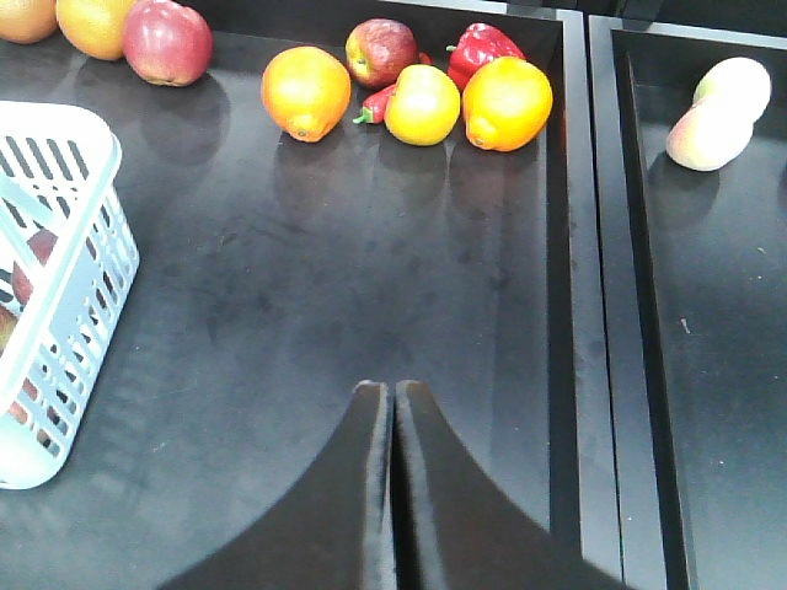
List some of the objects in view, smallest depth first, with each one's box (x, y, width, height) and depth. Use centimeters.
- white plastic basket: [0, 101, 139, 388]; 40.4 cm
- red apple: [0, 305, 17, 51]; 47.4 cm
- orange fruit: [261, 45, 91, 98]; 61.6 cm
- orange fruit: [462, 57, 91, 94]; 61.6 cm
- orange fruit: [384, 64, 77, 82]; 62.2 cm
- red apple: [123, 0, 91, 86]; 65.4 cm
- yellow apple: [694, 57, 77, 65]; 65.9 cm
- red apple: [346, 18, 73, 72]; 67.5 cm
- red chili pepper: [353, 82, 43, 42]; 67.5 cm
- red chili pepper: [446, 23, 79, 68]; 68.1 cm
- orange fruit: [57, 0, 79, 60]; 68.5 cm

